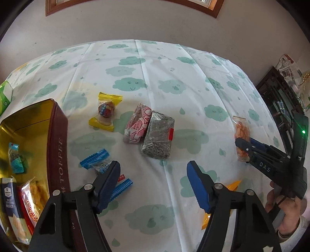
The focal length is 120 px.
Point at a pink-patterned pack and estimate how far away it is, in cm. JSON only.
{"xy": [138, 123], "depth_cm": 15.0}
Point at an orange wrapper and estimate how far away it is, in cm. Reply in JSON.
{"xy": [232, 186], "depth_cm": 13.5}
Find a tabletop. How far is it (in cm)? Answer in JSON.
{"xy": [155, 77], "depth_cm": 24.8}
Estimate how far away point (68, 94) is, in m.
0.188
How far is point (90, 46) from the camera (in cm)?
29.1
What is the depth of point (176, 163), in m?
0.168
